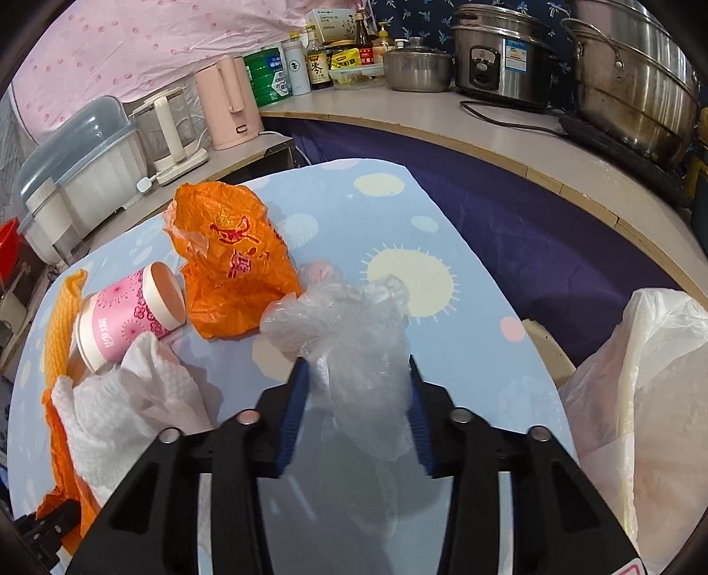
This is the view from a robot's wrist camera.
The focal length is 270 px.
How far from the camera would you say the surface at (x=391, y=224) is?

Approx. 22.6 centimeters

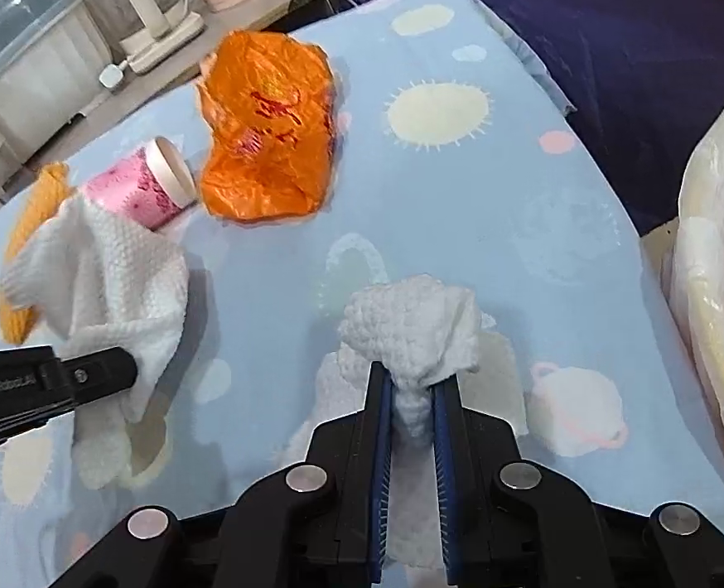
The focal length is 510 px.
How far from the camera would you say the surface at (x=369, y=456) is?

Approx. 8.8 centimeters

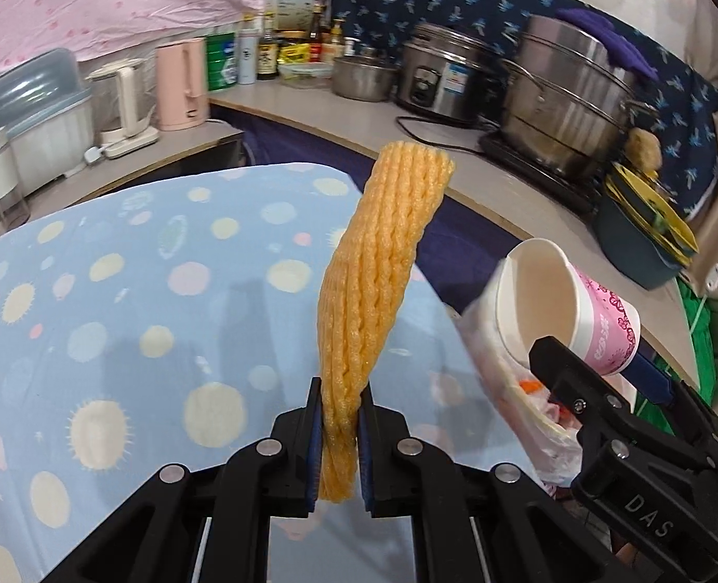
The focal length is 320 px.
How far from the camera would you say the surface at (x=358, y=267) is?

Approx. 10.9 centimeters

